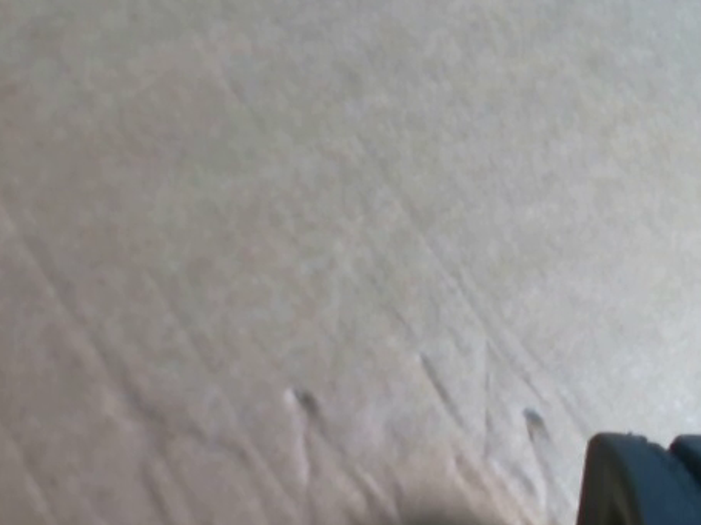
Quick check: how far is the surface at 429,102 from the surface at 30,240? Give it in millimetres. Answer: ~77 mm
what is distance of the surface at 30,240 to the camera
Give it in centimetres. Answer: ~10.4 cm
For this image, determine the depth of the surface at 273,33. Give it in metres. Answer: ~0.145 m
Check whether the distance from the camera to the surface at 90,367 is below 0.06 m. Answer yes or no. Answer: no
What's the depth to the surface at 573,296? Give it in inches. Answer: ~6.0 in
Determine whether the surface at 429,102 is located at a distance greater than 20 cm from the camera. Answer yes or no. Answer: no
